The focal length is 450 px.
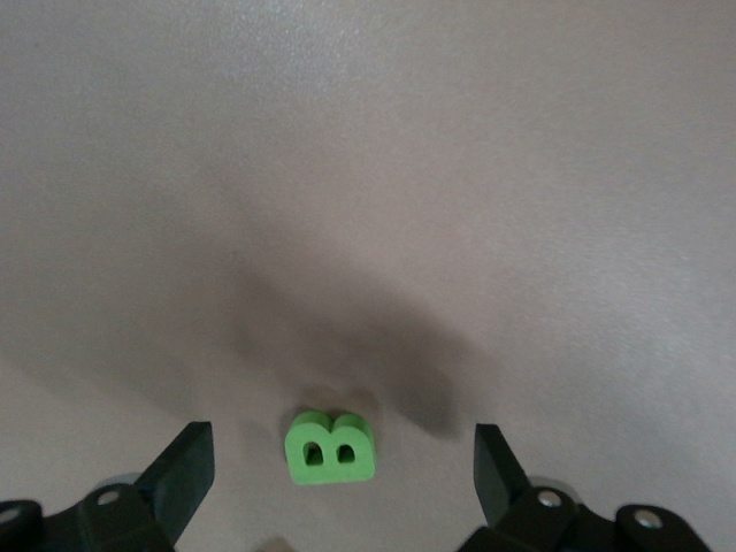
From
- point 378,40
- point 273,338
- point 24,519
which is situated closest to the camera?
point 24,519

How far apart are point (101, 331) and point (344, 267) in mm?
95

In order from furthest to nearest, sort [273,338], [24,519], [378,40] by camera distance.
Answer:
1. [273,338]
2. [378,40]
3. [24,519]

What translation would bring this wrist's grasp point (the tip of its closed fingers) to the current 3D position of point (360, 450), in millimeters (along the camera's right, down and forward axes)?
(6, -2, -7)

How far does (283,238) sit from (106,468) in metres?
0.120

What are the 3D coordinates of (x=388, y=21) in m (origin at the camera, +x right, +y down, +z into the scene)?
(0.005, -0.080, 0.136)

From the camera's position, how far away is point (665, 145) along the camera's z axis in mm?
137

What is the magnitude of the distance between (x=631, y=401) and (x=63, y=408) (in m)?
0.213

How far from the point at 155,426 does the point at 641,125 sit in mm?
200

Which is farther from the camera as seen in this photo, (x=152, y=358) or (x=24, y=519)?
(x=152, y=358)

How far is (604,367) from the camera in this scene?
0.504 feet

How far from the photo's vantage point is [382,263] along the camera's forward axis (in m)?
0.151

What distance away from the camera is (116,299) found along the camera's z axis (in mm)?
161

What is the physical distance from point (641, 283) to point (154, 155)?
168 millimetres

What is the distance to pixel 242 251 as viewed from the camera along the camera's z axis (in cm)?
15.4

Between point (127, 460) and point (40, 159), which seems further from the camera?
point (127, 460)

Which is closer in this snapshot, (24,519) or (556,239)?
(24,519)

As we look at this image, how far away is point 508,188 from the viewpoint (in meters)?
0.143

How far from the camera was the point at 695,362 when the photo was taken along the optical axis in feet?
0.495

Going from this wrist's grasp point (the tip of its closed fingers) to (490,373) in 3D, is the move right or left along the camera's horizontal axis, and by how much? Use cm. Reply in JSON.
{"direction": "right", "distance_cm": 5.2}

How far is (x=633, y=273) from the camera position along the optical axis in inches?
5.76

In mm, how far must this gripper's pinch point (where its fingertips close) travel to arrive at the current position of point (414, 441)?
26

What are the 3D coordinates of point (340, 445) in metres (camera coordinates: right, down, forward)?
(-0.011, 0.060, 0.161)

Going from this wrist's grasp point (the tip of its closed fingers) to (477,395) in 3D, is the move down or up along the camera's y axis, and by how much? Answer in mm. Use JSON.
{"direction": "up", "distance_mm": 21}

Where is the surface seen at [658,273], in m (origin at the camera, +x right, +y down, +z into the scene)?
(0.094, -0.003, 0.146)

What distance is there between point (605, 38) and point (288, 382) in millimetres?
152

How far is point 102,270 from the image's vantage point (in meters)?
0.159
